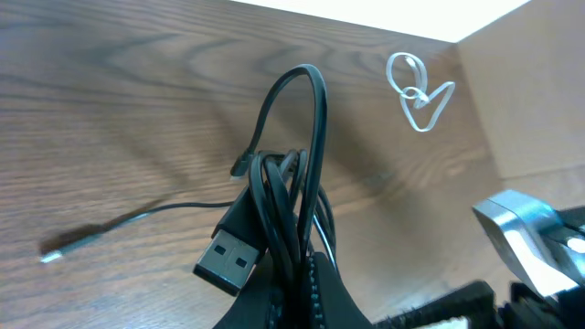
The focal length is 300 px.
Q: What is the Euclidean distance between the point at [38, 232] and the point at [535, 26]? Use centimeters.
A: Approximately 100.2 centimeters.
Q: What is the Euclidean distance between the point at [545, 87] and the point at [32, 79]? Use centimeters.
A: Approximately 96.7 centimeters.
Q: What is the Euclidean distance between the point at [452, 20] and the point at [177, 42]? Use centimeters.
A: Approximately 64.5 centimeters.
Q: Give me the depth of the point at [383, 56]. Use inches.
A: The point at [383, 56] sits about 24.7 inches away.
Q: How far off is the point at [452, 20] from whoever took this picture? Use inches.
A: Looks like 27.6 inches.
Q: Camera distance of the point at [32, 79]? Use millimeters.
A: I'd estimate 278 millimeters.
